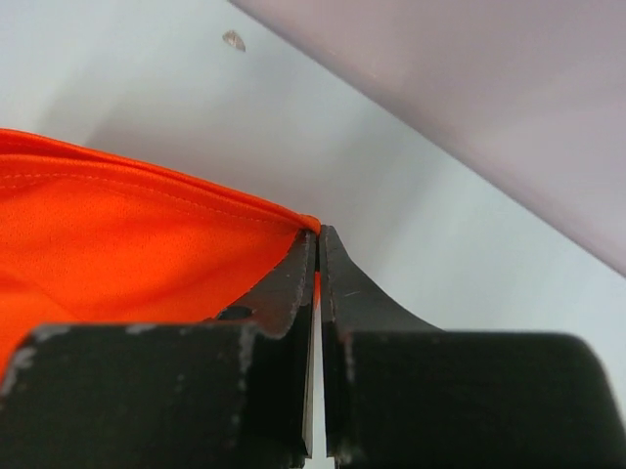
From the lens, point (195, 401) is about 3.7cm away.
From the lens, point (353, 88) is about 20.4cm away.
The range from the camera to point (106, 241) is 19.8cm.
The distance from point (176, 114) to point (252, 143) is 4.1cm.
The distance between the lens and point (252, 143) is 19.9cm.
